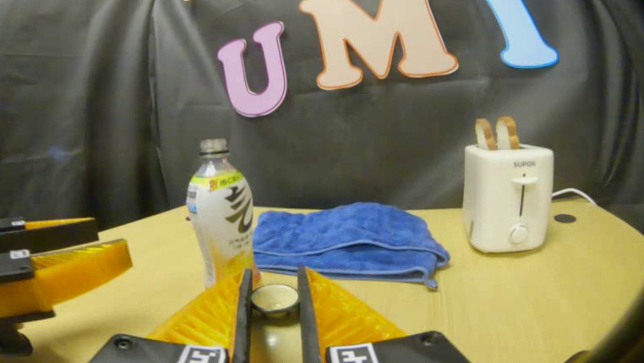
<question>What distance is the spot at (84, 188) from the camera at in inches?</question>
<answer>26.0 inches</answer>
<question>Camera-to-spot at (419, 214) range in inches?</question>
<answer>22.3 inches</answer>
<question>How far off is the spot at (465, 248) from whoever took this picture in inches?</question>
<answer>14.8 inches</answer>
